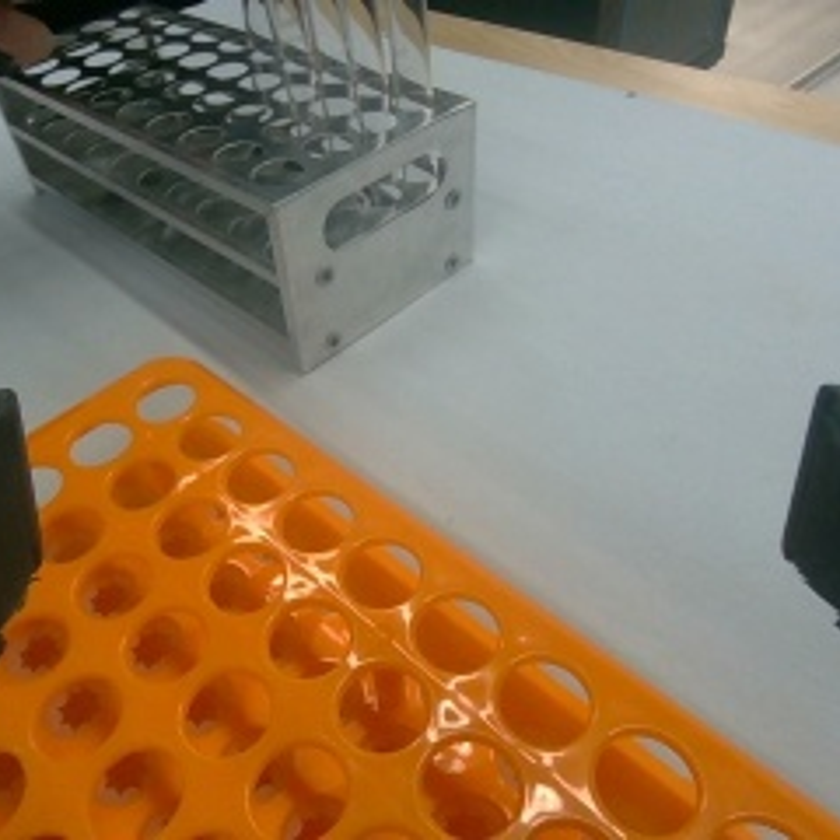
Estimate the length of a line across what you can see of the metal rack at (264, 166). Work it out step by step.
True span ≈ 11.2 cm
Edge pixels: (168, 261), (320, 47)
Span in pixels = √((320 − 168)² + (261 − 47)²) = 262 px
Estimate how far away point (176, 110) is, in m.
0.311
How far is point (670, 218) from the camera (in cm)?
35.2
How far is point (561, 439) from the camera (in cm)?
26.2
